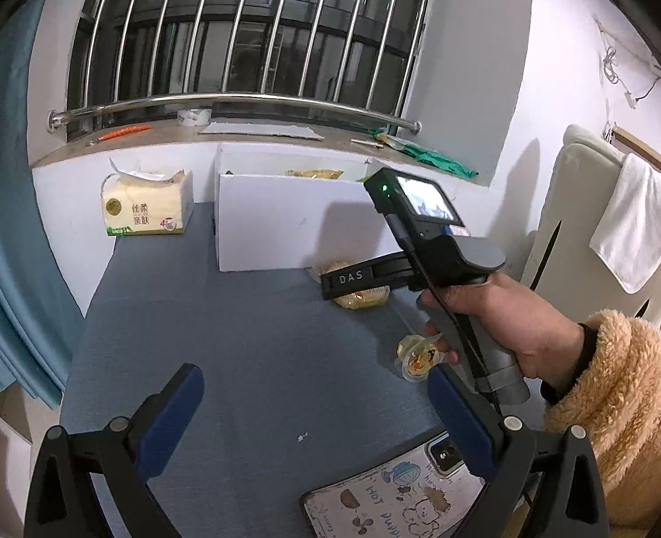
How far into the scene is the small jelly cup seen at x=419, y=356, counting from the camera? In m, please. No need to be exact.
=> Roughly 0.23 m.
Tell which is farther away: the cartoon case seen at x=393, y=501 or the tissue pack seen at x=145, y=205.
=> The tissue pack is the farther one.
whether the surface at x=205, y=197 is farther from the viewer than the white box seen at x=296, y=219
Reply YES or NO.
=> YES
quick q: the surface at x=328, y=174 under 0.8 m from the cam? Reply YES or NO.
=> YES
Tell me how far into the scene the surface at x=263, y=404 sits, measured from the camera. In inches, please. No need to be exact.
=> Close to 7 in.
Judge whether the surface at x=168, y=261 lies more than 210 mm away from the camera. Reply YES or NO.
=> YES
